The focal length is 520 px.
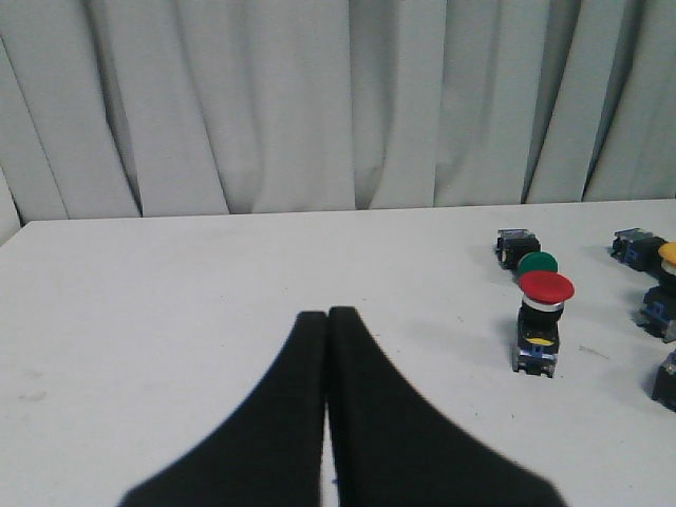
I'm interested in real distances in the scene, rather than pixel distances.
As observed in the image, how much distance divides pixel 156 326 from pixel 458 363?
0.275 meters

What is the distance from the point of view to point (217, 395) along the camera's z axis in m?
0.407

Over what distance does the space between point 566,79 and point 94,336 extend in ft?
1.871

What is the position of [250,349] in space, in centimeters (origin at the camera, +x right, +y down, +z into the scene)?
(-7.6, 10.2, 45.5)

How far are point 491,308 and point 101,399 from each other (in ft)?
1.150

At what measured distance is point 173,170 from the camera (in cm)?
65.2

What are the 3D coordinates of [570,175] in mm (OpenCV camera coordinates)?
(300, -73, 676)

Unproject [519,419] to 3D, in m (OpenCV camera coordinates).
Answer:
(0.132, 0.137, 0.384)

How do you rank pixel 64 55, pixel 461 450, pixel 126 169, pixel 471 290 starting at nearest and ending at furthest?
pixel 461 450, pixel 471 290, pixel 64 55, pixel 126 169

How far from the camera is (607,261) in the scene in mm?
583

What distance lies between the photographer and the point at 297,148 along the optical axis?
642 millimetres

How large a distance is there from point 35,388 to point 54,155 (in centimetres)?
33.0

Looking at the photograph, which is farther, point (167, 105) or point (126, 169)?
point (126, 169)

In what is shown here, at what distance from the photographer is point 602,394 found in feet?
1.336

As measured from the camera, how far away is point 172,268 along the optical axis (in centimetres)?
57.7

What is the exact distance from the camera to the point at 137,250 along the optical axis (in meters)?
0.614

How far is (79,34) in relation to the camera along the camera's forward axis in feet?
1.898

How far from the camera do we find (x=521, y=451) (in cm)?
36.0

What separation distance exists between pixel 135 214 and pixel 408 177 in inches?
14.22

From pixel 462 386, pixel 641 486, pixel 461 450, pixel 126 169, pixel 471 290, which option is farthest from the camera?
pixel 126 169

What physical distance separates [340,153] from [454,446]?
0.594 metres

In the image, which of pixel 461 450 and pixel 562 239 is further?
pixel 562 239

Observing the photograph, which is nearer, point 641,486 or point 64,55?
point 641,486
